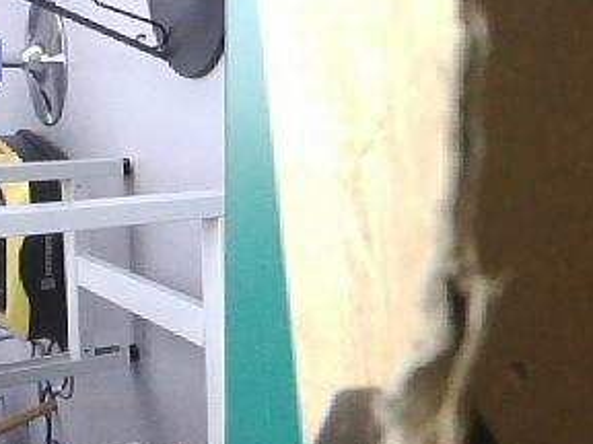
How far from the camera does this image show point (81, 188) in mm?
3303

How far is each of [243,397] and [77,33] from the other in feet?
9.945

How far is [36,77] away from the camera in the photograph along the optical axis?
12.354ft

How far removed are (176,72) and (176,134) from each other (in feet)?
0.556

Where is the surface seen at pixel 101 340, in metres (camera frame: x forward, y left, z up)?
(3.315, 0.609, -0.373)

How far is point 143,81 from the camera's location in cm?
299.0

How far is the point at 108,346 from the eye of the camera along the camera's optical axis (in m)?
3.309

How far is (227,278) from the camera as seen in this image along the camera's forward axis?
610 mm

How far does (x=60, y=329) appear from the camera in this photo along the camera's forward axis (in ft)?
11.322

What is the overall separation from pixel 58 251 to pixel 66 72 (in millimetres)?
626

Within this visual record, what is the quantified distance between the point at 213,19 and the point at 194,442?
1.128 m

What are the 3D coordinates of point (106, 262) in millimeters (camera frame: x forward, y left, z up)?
(3054, 551, -116)

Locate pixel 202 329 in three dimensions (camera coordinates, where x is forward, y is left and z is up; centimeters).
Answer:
(236.1, 21.1, -24.6)

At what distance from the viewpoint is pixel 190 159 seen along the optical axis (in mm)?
2763

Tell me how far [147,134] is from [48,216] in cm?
100.9

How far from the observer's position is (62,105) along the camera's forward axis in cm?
366.5

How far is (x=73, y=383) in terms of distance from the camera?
366.4 cm
